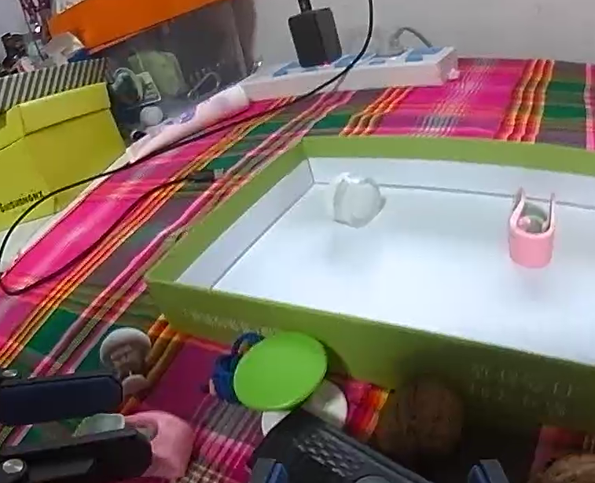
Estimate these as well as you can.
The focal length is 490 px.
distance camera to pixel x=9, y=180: 18.9 inches
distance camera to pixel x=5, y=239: 16.6 inches
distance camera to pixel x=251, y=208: 11.0 inches
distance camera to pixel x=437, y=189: 10.9 inches
